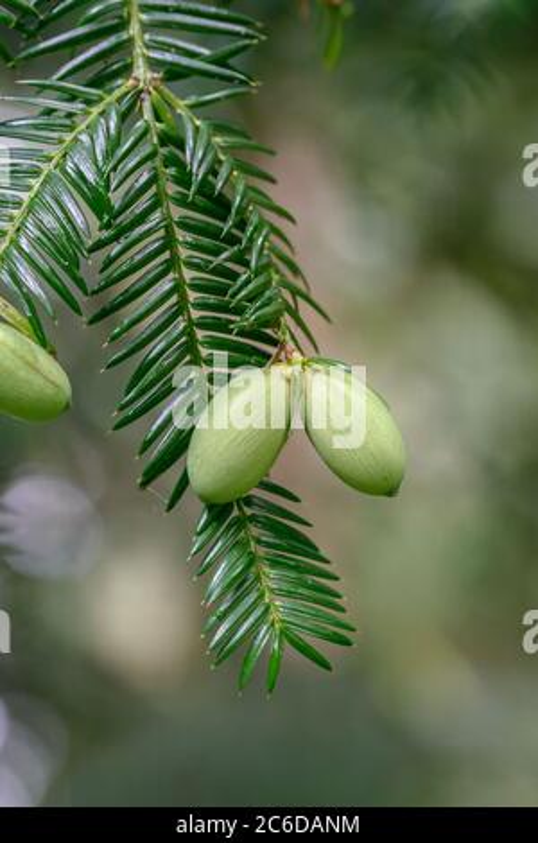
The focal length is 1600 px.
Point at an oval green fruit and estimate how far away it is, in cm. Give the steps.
Pixel: (241, 434)
Edge pixels: (201, 499), (282, 365)
Size in pixels = √((282 - 201)² + (499 - 365)²) = 157 px
Real size ≈ 3.0 cm
Distance = focal length · real size / size in pixels = 1600 · 3.0 / 157 = 30.6 cm
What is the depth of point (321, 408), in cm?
31.0
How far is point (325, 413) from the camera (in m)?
0.309
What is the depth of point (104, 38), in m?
0.354
